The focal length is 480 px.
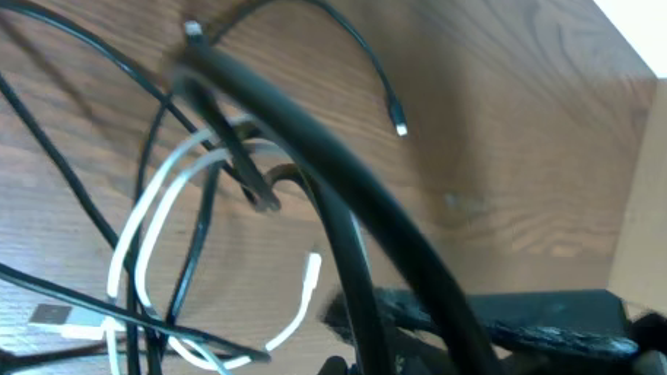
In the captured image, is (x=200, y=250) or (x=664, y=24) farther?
(x=664, y=24)

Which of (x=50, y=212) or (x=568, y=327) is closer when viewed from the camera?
(x=568, y=327)

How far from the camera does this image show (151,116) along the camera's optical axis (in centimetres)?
29.5

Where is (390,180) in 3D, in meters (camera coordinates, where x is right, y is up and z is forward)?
(0.052, 0.006, 0.428)

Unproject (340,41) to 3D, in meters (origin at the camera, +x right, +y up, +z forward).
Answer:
(0.007, 0.112, 0.373)

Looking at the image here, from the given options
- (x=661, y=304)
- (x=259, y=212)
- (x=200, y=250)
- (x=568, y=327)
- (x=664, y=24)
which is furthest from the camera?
(x=661, y=304)

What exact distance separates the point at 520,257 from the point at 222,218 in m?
0.43

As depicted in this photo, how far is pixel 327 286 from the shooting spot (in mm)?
401

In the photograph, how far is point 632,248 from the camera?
0.81 meters

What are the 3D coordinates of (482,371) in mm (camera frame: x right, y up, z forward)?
(23, -29, 71)

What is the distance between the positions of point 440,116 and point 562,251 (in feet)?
1.21

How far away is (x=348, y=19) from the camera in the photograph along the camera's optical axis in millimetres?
374

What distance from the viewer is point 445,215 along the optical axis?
48.8cm

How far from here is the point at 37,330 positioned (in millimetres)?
273

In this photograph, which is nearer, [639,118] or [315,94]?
[315,94]

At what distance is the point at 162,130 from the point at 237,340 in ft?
0.53

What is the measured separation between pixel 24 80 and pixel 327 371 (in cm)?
24.7

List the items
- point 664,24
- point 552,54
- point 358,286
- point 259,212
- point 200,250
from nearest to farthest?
point 358,286 < point 200,250 < point 259,212 < point 552,54 < point 664,24

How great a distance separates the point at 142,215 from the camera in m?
0.28

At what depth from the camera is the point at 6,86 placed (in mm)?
251

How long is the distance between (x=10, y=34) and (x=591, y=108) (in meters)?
0.68

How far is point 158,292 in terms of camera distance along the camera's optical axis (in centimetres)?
31.2

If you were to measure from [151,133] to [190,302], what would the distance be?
0.377 ft
